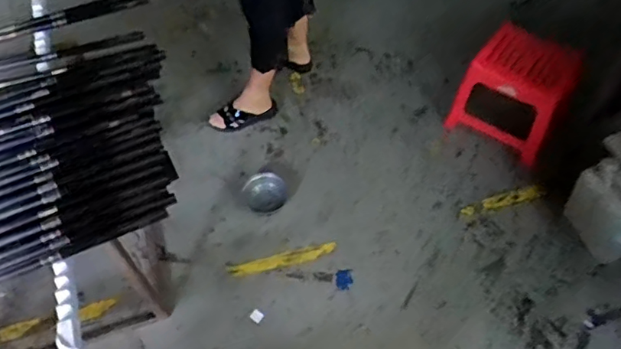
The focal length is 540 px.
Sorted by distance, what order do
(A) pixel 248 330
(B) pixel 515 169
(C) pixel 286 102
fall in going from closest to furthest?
(A) pixel 248 330
(B) pixel 515 169
(C) pixel 286 102

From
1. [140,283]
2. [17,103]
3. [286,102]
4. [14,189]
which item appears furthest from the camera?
[286,102]

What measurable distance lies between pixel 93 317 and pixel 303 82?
0.951m

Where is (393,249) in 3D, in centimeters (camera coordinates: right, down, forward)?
(23.0, 20.8, 148.8)

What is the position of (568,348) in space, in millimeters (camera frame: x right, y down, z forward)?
(623, 420, 1299)

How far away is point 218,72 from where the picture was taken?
1924 mm

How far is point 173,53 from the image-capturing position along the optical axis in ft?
6.468

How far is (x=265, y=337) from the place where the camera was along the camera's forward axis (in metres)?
1.389

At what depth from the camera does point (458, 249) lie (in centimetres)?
142.8

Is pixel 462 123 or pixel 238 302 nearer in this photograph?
pixel 238 302

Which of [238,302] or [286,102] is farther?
[286,102]

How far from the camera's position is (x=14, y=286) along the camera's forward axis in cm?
143.2

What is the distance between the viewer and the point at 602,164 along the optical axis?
4.396ft

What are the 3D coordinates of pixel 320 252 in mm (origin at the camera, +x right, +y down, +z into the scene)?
(26, 211, 1451)

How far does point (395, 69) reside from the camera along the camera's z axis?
1.742 m

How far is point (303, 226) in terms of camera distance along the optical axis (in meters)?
1.557

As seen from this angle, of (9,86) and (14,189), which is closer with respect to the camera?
(14,189)

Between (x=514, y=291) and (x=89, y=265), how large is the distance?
111.3 cm

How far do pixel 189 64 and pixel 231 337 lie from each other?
103.2 centimetres

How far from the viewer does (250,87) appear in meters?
1.669

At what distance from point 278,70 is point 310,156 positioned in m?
0.302

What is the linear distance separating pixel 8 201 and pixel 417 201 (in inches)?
40.20

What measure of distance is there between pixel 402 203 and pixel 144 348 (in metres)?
0.782
